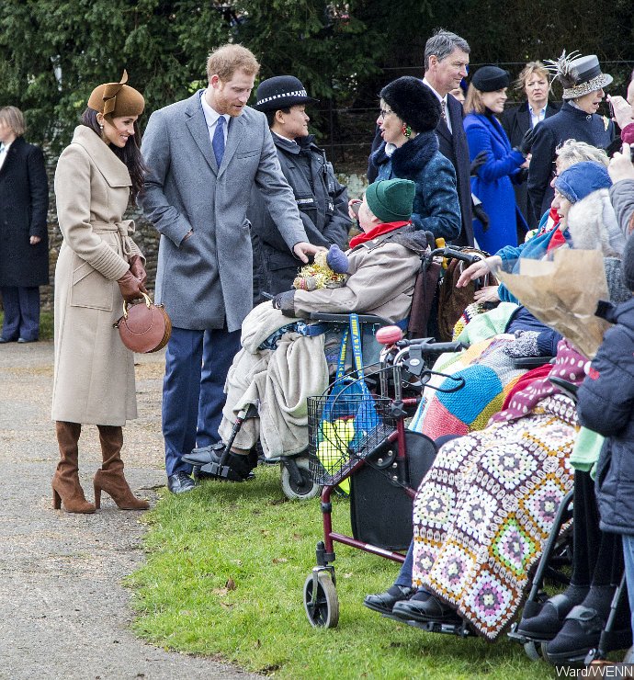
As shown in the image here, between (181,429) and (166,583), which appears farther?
(181,429)

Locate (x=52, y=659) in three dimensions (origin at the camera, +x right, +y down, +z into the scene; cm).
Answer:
(-96, 117, 786)

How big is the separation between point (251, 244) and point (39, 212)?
1164cm

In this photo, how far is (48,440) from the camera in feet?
49.9

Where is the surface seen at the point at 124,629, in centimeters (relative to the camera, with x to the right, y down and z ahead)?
(-76, 114, 847)

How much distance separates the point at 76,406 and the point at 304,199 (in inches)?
122

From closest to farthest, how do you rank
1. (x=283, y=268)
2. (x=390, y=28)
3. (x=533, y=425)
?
(x=533, y=425), (x=283, y=268), (x=390, y=28)

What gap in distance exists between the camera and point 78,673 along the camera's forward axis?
7.63 meters

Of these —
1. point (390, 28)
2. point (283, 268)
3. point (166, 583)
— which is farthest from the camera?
point (390, 28)

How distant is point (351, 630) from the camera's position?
8068mm

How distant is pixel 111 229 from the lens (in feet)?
37.1

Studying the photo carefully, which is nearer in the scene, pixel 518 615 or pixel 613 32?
pixel 518 615

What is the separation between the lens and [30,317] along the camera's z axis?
2460cm

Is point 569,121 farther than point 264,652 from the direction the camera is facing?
Yes

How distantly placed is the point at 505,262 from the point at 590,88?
8.54 metres

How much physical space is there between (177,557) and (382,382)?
5.58ft

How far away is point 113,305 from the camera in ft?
37.0

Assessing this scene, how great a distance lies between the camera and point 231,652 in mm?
7907

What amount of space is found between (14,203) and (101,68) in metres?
1.79

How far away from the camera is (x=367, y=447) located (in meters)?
8.30

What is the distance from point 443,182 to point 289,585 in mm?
3594

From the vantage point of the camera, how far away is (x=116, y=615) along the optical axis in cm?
878

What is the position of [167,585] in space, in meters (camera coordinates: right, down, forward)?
(-0.64, 1.05, 9.24)
